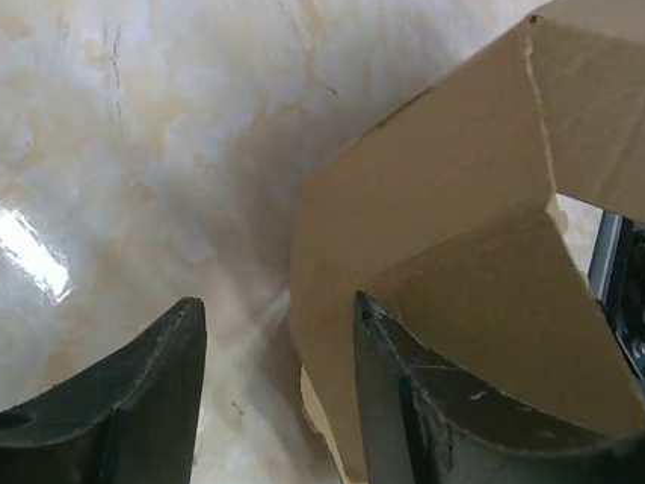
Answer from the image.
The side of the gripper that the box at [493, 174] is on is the right.
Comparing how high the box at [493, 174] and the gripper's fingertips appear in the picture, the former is higher.
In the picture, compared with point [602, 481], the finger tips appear higher.
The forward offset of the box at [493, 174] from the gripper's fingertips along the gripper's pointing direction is 0.013 metres.
